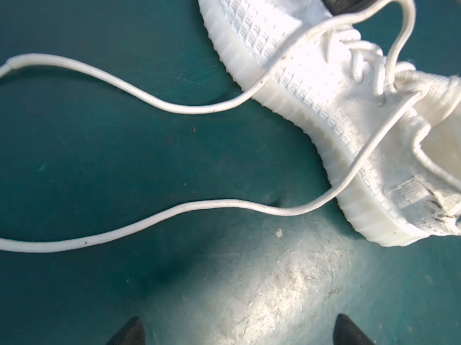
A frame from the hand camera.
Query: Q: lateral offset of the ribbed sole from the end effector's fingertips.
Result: 0.093 m to the right
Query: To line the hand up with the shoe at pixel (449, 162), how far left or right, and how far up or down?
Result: 0.120 m to the right, 0.040 m up
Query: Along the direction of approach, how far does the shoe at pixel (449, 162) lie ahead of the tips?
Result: 0.061 m
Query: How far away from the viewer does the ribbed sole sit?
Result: 0.162 m
